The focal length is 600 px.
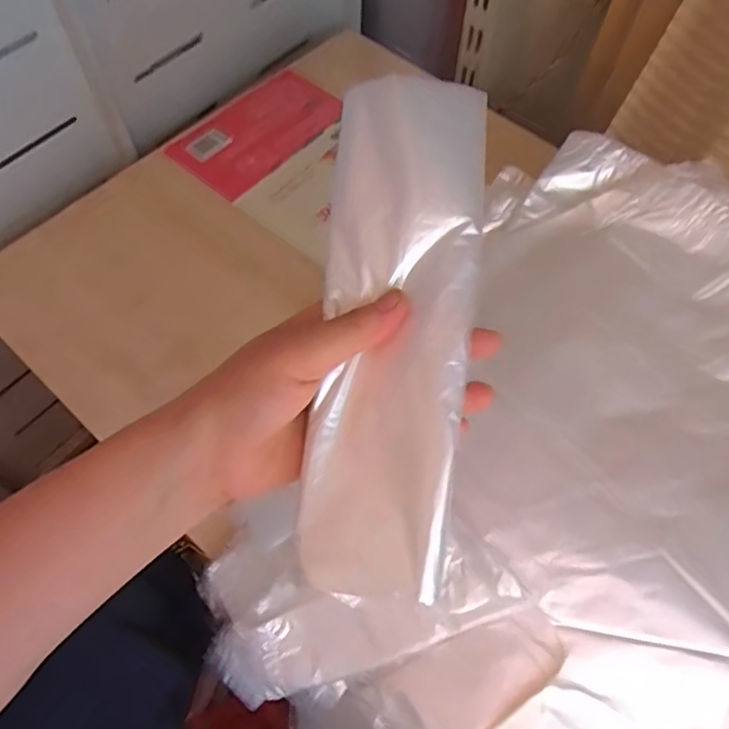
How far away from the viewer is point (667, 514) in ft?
1.103

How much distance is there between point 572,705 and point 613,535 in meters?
0.090

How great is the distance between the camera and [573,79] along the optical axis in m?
0.643

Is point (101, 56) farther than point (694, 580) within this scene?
Yes

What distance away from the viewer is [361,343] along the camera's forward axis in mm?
268

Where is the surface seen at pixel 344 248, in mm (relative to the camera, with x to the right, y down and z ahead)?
(-10, -55, 284)

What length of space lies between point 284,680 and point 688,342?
1.049 feet

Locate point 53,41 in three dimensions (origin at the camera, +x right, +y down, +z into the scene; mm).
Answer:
(-254, -263, 491)

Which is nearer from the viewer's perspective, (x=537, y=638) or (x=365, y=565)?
(x=365, y=565)

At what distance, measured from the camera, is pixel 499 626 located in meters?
0.332

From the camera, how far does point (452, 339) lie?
262 mm

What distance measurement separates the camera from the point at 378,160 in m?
0.278

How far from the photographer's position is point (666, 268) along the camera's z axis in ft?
1.302

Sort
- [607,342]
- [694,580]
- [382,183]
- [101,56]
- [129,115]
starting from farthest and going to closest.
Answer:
1. [129,115]
2. [101,56]
3. [607,342]
4. [694,580]
5. [382,183]

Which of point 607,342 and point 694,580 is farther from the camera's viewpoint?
point 607,342

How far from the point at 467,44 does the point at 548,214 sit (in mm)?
365

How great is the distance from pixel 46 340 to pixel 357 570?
1.496 feet

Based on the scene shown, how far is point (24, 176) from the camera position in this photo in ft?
1.780

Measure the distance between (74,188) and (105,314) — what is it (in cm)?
12.6

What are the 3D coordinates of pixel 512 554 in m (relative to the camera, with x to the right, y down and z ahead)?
(0.082, 0.105, 0.333)

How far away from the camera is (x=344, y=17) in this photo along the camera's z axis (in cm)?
74.1

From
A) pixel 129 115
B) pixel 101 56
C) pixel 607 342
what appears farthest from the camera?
pixel 129 115

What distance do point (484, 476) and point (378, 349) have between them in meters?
0.120
